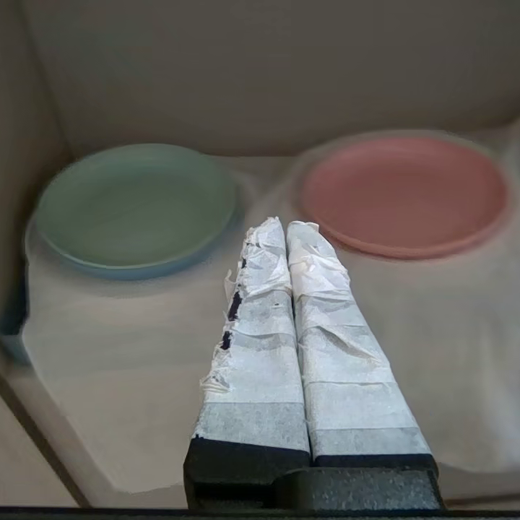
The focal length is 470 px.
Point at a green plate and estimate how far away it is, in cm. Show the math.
Position in the image: (137, 204)
Endpoints: (36, 215), (234, 207)
Size in the image = sqrt((234 - 36)^2 + (215 - 207)^2) = 198 px
Physical size: about 19.1 cm
Depth = focal length * physical size / size in the image = 470 * 19.1 / 198 = 45.3 cm
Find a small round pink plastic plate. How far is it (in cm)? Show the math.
Position in the image: (404, 193)
Endpoints: (302, 198), (508, 198)
Size in the image = 508 - 302 = 206 px
Physical size: about 20.2 cm
Depth = focal length * physical size / size in the image = 470 * 20.2 / 206 = 46.1 cm
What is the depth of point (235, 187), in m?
0.490
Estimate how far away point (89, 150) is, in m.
0.673
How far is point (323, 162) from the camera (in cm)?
53.7
